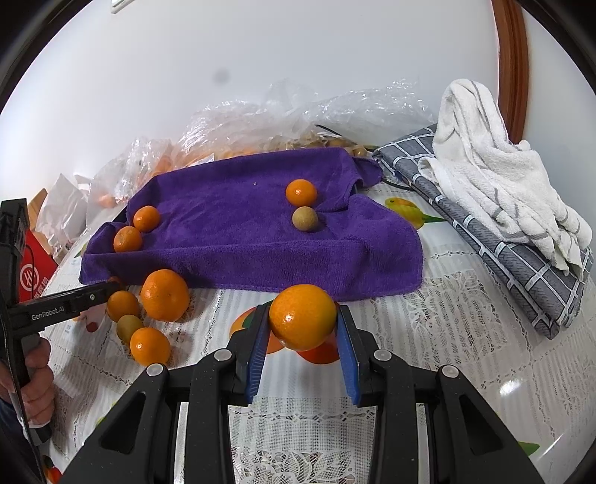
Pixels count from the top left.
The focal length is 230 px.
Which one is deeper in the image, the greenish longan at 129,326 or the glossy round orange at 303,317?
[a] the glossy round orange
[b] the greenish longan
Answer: b
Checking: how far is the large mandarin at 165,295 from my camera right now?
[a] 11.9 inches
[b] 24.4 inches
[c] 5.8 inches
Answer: c
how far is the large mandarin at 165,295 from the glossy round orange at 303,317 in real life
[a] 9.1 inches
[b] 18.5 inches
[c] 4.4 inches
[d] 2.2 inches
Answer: c
